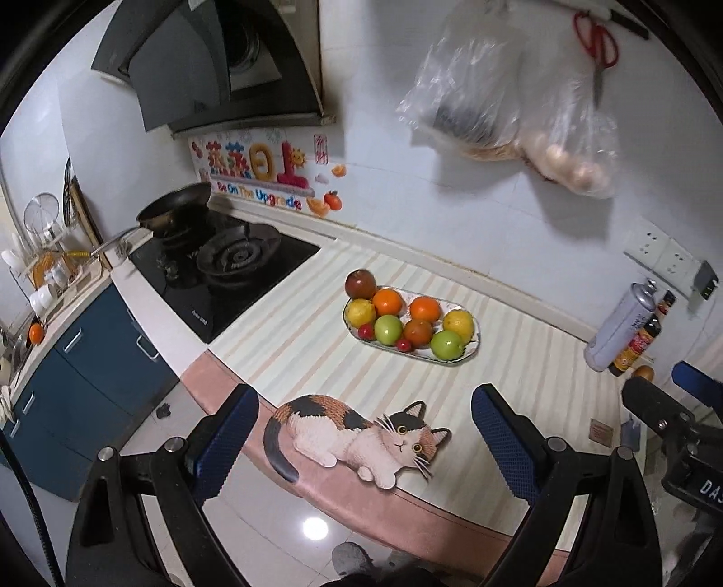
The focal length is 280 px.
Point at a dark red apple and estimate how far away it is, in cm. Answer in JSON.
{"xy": [360, 283], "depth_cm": 54.5}
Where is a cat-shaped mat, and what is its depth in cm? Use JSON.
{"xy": [357, 436], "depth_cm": 41.3}
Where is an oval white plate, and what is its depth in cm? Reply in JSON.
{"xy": [472, 350], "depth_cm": 49.2}
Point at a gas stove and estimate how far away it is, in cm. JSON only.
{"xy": [226, 267], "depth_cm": 67.1}
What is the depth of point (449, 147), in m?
0.432
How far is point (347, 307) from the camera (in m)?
0.538
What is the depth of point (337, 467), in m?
0.376
